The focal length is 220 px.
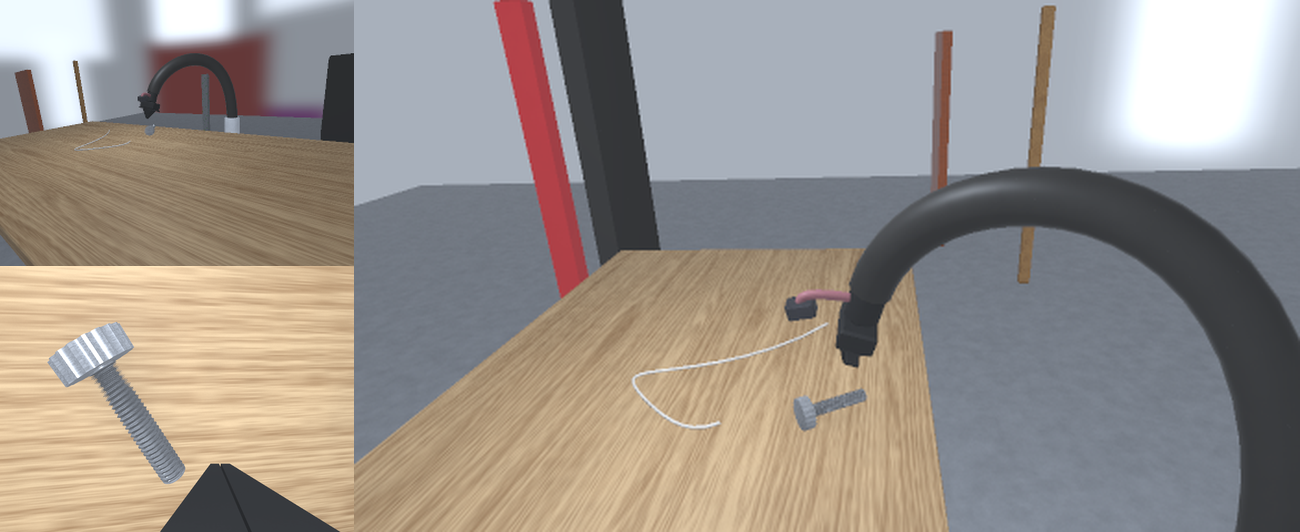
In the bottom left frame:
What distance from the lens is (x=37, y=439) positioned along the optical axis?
0.526ft

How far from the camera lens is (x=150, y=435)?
0.463ft

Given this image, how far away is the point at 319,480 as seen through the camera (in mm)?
208

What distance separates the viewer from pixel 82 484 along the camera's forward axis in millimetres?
172

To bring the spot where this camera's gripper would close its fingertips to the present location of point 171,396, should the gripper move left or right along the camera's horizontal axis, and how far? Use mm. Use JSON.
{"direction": "left", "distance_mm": 26}

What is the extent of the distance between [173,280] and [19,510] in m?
0.210

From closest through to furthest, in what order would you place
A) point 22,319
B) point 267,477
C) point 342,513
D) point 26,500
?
point 22,319
point 26,500
point 267,477
point 342,513

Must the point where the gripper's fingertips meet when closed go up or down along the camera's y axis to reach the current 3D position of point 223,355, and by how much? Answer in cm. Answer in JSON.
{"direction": "up", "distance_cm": 6.9}

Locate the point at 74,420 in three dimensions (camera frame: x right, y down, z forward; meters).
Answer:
(-0.077, 0.016, 0.162)

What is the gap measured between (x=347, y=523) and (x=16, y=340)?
34.1 cm

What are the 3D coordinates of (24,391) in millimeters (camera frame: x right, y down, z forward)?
(-109, -5, 153)

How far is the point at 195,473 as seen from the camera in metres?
0.186

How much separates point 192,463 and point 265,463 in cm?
6.7

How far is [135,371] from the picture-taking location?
0.534ft

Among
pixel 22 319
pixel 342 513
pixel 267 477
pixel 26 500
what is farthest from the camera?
pixel 342 513

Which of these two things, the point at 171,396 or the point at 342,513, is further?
the point at 342,513

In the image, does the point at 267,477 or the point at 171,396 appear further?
the point at 267,477

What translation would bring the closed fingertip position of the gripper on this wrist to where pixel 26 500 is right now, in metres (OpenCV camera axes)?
(-0.138, 0.044, 0.058)

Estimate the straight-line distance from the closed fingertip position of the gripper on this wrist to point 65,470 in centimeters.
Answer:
12.5

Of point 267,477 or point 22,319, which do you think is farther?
point 267,477

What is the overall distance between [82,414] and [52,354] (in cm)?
4.7

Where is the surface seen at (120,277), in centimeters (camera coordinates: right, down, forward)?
(-3.9, -8.4, 15.0)

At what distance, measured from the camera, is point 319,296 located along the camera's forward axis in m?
0.175

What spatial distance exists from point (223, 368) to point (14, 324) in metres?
0.151

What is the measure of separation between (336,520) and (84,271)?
317mm

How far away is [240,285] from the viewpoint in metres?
0.164

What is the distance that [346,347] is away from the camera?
0.615ft
